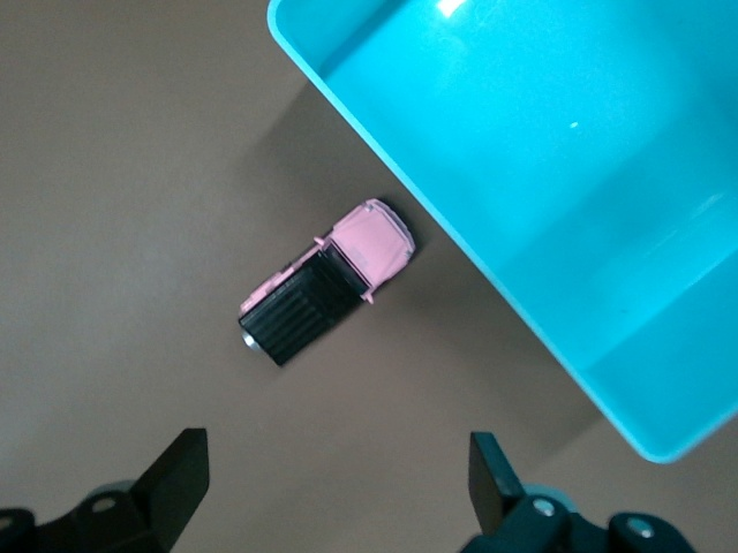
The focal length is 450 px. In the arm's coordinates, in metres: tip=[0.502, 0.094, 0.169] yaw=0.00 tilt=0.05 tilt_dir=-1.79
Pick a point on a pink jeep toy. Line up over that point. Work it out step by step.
Pink jeep toy: pixel (301, 302)
Where the gripper would land: (357, 319)
Error right in the picture: about -0.033 m
Error up in the picture: about 0.025 m
Picture right, in the arm's axes = (cos(yaw), sin(yaw)) = (cos(0.00), sin(0.00)) = (1.000, 0.000)
Picture up, in the arm's axes = (-sin(yaw), cos(yaw)) = (0.000, 1.000)
Move = error right * picture right + error up * picture up = -0.033 * (1.000, 0.000) + 0.025 * (0.000, 1.000) = (-0.033, 0.025) m
New position = tip + move = (0.502, 0.094) + (-0.033, 0.025) = (0.469, 0.119) m
Distance to move = sqrt((-0.033)^2 + 0.025^2) = 0.041 m
Lined up to begin with (within 0.02 m)? 0.041 >= 0.02, so no
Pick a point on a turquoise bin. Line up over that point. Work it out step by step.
Turquoise bin: pixel (562, 131)
Where the gripper would land: (357, 319)
Error right in the picture: about 0.145 m
Error up in the picture: about 0.134 m
Picture right, in the arm's axes = (cos(yaw), sin(yaw)) = (cos(0.00), sin(0.00)) = (1.000, 0.000)
Picture up, in the arm's axes = (-sin(yaw), cos(yaw)) = (0.000, 1.000)
Move = error right * picture right + error up * picture up = 0.145 * (1.000, 0.000) + 0.134 * (0.000, 1.000) = (0.145, 0.134) m
New position = tip + move = (0.502, 0.094) + (0.145, 0.134) = (0.647, 0.228) m
Distance to move = sqrt(0.145^2 + 0.134^2) = 0.197 m
Lined up to begin with (within 0.02 m)? 0.197 >= 0.02, so no
